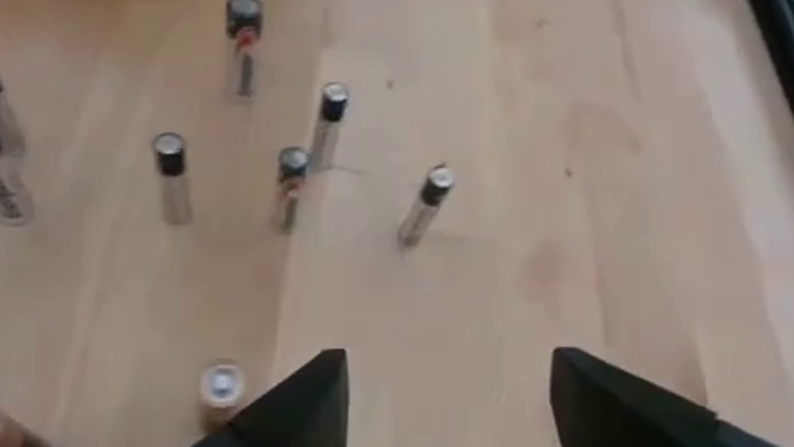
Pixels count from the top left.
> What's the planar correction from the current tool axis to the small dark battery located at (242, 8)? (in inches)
It's 2.6 inches to the left and 2.8 inches up.
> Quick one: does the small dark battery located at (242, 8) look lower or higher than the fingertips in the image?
The small dark battery located at (242, 8) is higher in the image.
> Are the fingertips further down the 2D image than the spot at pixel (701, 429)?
No.
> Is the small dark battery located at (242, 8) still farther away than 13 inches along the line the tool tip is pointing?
No
